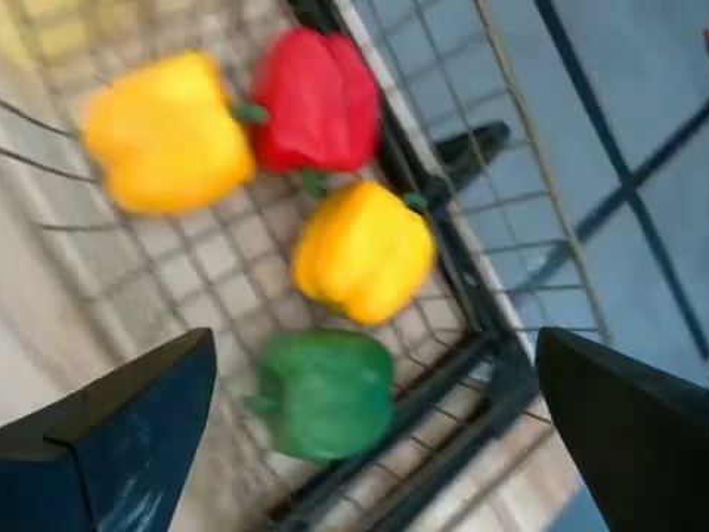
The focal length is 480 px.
the red pepper located at (319, 101) left/right of gripper:
Left.
viewer distance to the green pepper located at (327, 392):
25.6 cm.
end effector approach distance the red pepper located at (319, 101):
17.6 cm.
the green pepper located at (327, 392) lateral side vs the fingertips:
Left.
Wrist image vertical direction from the gripper's centerline for the green pepper located at (327, 392):
Down.
